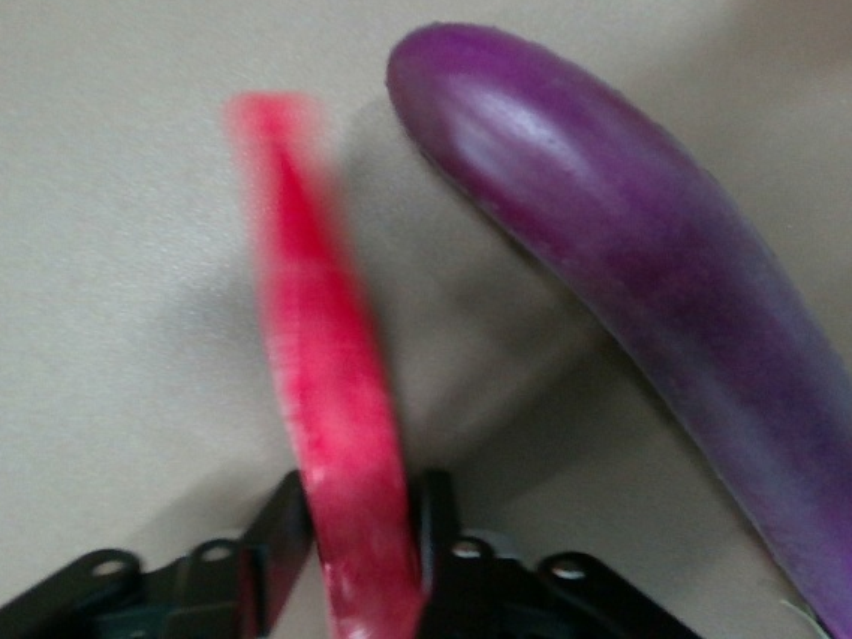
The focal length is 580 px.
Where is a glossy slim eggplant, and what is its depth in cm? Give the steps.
Pixel: (544, 145)
Edge pixels: (626, 348), (757, 236)
Size in pixels = √((757 − 626)² + (348 − 236)²) = 172 px
Physical size ≈ 3.8 cm
Distance = focal length × physical size ÷ size in pixels = 580 × 3.8 ÷ 172 = 12.8 cm
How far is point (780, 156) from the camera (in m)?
0.162
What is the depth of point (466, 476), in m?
0.159
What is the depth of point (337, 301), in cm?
14.7
